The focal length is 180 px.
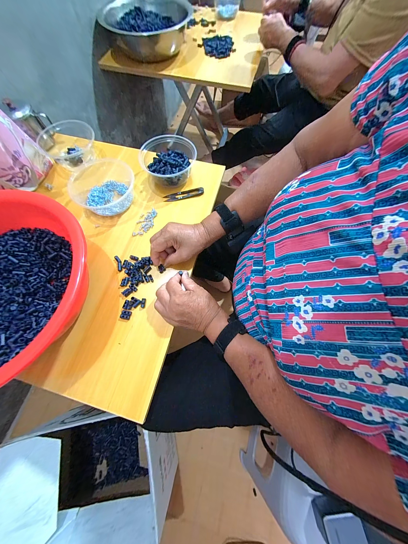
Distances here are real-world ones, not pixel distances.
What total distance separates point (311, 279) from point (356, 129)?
0.166 m

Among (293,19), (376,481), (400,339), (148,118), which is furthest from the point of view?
(148,118)

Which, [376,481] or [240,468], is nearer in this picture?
[376,481]

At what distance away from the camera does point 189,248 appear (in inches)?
13.61

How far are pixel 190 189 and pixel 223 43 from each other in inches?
29.00

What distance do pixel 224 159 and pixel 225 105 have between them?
530mm

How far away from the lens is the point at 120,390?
315 mm

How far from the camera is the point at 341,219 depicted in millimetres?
163

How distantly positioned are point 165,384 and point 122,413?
3.33 inches

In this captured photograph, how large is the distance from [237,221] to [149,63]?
783 millimetres

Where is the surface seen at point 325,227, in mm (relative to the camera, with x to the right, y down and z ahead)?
(116, -43, 172)

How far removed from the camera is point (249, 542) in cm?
58.1

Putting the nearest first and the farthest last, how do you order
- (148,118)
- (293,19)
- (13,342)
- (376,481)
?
(376,481) → (13,342) → (293,19) → (148,118)

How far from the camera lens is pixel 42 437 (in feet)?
1.708

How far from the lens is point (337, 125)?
0.208m

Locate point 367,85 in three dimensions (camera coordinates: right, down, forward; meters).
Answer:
(0.160, -0.182, 0.175)

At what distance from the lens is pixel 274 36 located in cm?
63.1

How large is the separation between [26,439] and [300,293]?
0.811 m

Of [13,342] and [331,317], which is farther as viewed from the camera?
[13,342]

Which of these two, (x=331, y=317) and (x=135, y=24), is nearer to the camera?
(x=331, y=317)

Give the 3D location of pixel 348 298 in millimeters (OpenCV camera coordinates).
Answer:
(124, 22, 153)

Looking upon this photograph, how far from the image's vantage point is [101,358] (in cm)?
33.0

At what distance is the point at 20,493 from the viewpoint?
45.5cm
